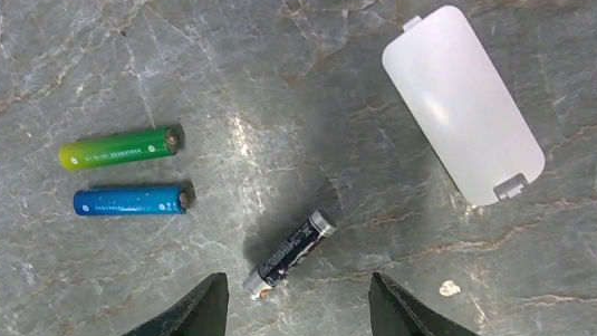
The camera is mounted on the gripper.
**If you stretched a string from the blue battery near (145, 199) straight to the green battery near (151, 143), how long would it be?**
21 mm

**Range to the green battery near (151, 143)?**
150 mm

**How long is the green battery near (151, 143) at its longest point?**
45 mm

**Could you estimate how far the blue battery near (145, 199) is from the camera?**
157 mm

